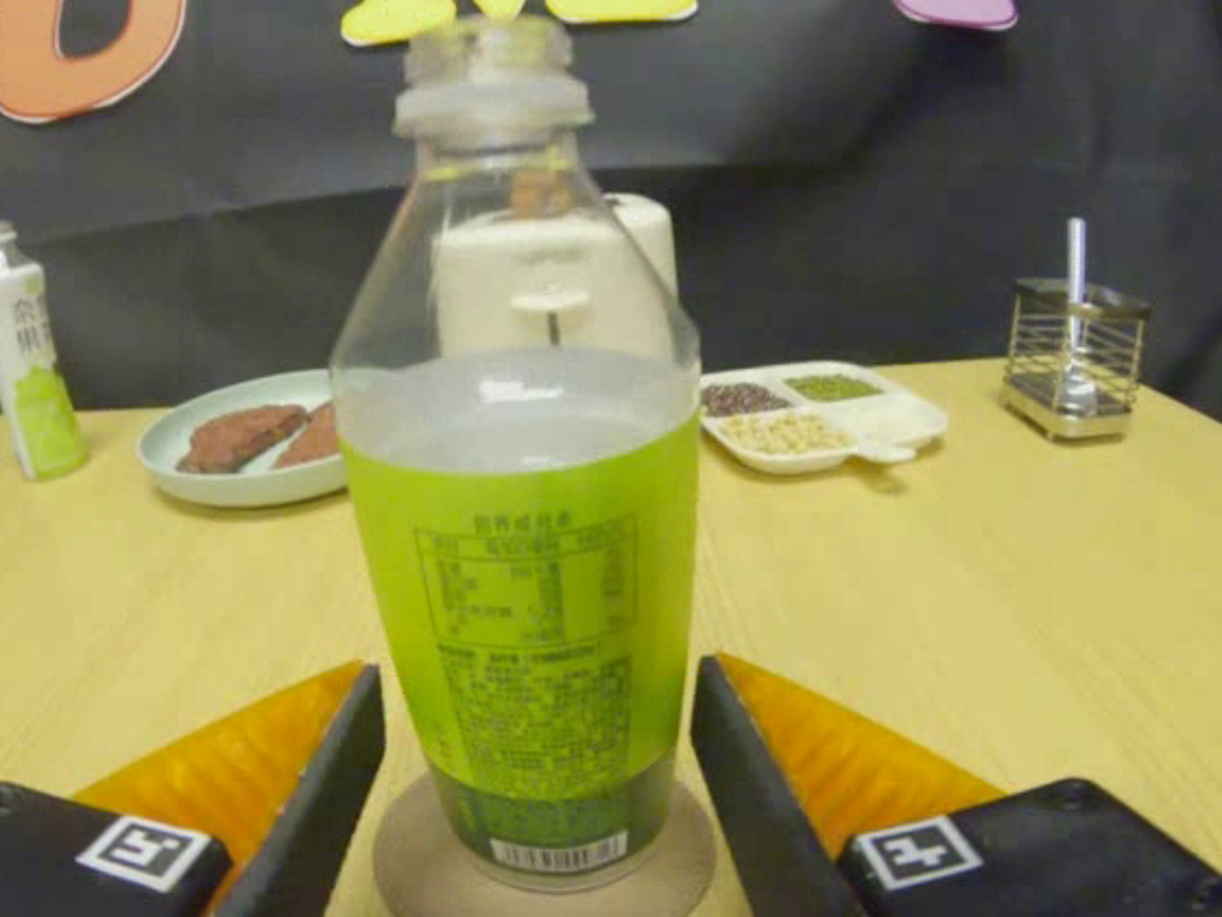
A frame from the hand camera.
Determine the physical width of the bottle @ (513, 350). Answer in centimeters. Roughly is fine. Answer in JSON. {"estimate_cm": 5}
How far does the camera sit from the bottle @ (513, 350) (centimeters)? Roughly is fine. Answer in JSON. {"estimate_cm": 10}
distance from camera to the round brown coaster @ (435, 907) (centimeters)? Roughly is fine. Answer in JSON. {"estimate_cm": 12}
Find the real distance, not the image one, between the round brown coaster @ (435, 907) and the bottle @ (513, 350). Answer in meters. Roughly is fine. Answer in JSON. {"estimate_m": 0.15}
